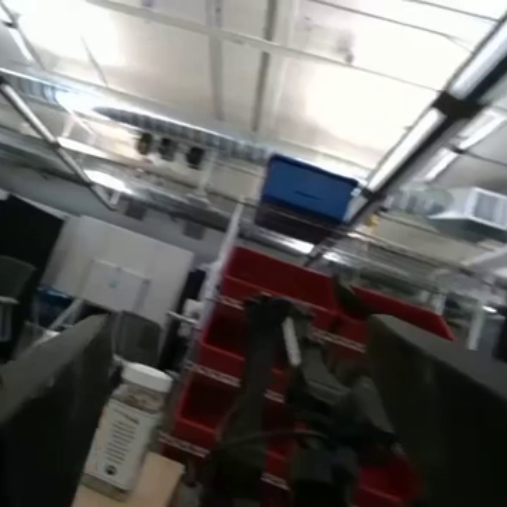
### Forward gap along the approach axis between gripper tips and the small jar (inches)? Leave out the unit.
8.9

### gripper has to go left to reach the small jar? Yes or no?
yes

